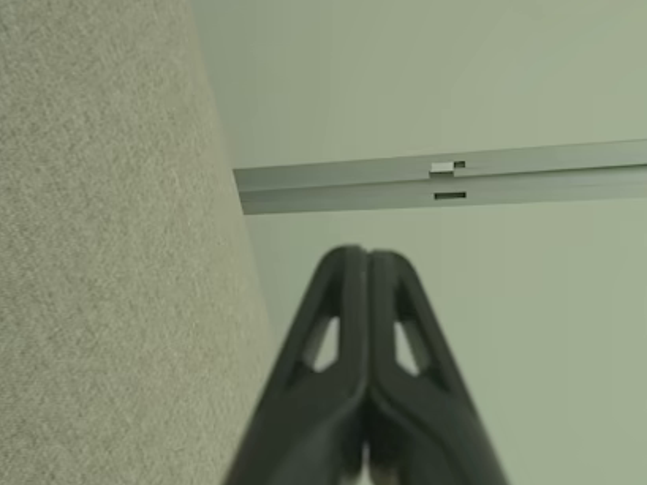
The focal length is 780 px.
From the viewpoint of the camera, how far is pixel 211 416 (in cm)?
36.0

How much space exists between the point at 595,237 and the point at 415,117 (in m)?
0.217

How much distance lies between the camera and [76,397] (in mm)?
245

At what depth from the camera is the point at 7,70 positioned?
218 millimetres

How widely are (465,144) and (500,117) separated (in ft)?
0.138

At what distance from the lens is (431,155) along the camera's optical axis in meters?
0.731

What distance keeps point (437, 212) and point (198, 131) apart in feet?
1.404

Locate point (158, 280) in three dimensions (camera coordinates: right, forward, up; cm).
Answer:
(-6.6, 31.2, -1.6)

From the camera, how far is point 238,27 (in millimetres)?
674

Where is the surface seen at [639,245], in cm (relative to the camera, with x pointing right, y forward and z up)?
(30.9, 75.3, -0.5)

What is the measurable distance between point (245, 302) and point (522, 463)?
0.648 metres

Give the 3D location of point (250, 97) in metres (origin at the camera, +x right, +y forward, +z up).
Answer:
(-0.068, 0.721, 0.133)

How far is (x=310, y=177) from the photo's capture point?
760 millimetres

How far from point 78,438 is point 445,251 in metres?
0.588

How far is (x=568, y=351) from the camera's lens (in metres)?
0.844

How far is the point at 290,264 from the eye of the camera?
0.842 m

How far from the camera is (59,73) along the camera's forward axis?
24.6 centimetres
